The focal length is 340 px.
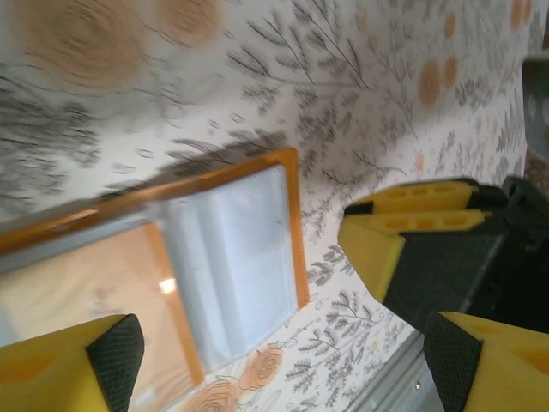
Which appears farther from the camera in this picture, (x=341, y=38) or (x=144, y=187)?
(x=341, y=38)

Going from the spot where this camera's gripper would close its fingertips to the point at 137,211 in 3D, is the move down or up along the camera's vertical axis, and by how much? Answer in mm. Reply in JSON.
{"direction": "up", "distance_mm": 32}

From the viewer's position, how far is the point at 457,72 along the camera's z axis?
0.312 metres

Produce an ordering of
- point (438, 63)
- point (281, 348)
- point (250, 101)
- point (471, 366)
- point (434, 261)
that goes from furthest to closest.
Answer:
point (438, 63) → point (281, 348) → point (250, 101) → point (434, 261) → point (471, 366)

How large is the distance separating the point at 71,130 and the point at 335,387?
0.880 feet

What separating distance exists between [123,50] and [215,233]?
0.273 feet

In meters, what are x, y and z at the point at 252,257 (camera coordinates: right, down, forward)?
(-0.013, 0.027, 0.174)

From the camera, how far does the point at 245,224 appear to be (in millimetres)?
167

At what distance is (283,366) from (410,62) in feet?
0.790

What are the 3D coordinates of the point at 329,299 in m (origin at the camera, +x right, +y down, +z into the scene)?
(0.038, 0.069, 0.245)

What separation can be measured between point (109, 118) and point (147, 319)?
0.084 m

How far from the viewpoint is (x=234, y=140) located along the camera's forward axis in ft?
0.535

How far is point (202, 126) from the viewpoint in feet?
0.493

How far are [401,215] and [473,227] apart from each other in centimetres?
3.1

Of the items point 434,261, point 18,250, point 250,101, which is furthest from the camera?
point 250,101

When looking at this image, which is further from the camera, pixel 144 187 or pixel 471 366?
pixel 144 187

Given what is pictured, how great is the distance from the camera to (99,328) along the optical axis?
0.081m

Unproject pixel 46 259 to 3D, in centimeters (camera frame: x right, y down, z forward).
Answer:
(-8.1, 1.9, 11.6)

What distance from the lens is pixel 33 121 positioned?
0.109 metres

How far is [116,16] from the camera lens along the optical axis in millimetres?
119

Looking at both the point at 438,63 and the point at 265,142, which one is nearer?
the point at 265,142

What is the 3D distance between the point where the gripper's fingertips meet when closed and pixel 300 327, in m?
0.144

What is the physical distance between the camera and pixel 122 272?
132mm

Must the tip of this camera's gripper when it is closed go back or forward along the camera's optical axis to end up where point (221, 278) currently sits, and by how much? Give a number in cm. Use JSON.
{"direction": "forward", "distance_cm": 7.0}

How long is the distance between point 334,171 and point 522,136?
0.447m

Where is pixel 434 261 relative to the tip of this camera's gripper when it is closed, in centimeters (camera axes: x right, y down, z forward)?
(6.2, -1.2, 4.2)

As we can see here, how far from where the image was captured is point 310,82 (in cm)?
18.9
